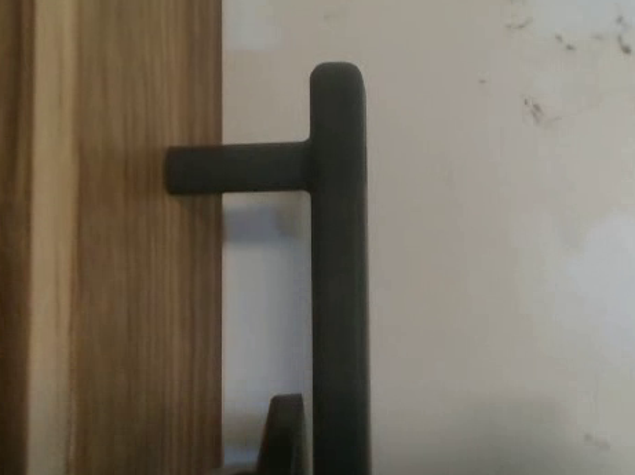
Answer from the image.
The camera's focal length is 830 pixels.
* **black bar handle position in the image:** (338, 284)
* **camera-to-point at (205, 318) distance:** 11 inches.
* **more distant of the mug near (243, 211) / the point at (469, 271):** Not visible.
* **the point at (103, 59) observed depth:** 8 inches.
